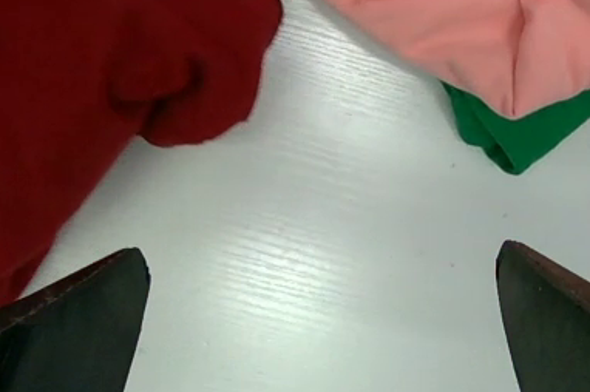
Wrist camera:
<question>Compared with panning right, does panning the camera left carry more or less chance of the dark red soft cloth t-shirt at pixel (39, 19) blocking the middle of the view?
A: more
B: less</question>
<answer>A</answer>
<question>Which way should the green fabric at pixel (516, 144) slide to reach the nearer side edge of the photo, left or right?
A: left
B: right</question>
<answer>B</answer>
<question>In the picture, is moving to the dark red soft cloth t-shirt at pixel (39, 19) from the centre a move towards or away from the left edge?
A: away from
B: towards</question>
<answer>B</answer>
